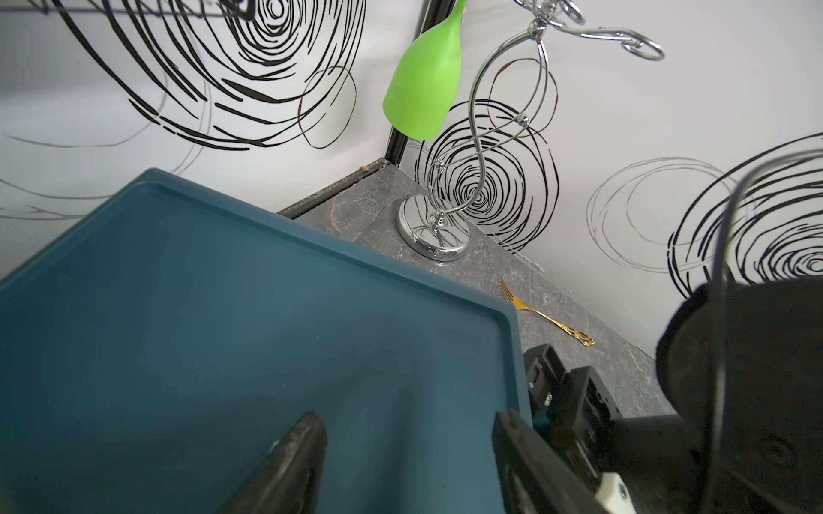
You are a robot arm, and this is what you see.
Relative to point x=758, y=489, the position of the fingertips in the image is higher.
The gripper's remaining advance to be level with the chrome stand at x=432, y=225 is 43 cm.
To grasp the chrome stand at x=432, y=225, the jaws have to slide right.
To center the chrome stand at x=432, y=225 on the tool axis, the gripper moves 4 cm right and 10 cm down.
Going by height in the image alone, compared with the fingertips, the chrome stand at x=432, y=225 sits higher.
